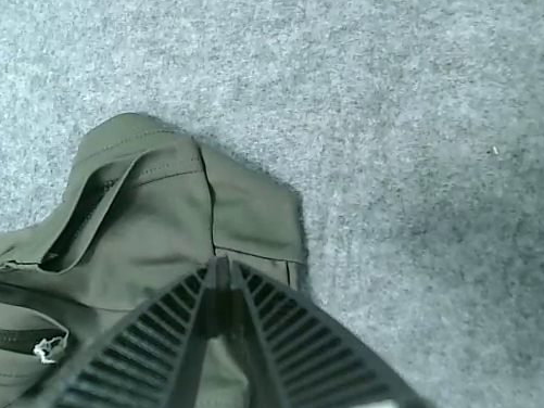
Please tell me the depth of the green shirt @ 129,241 as seen from the camera.
24.5 centimetres.

Depth reading at pixel 538,378?
20.0 centimetres.

Which of the two, pixel 268,81 or pixel 466,342, is further from the camera?
Pixel 268,81.

Report the depth value at pixel 458,191.
21.9 centimetres.

Tell me how far into the scene pixel 33,268 sits, measured from the camera.
23.9 centimetres.

What's the camera's distance to pixel 128,383?
8.5 centimetres.

What distance separates the green shirt @ 129,241 from pixel 466,342?
16.1 centimetres.

the depth at pixel 527,270?
20.7 centimetres.

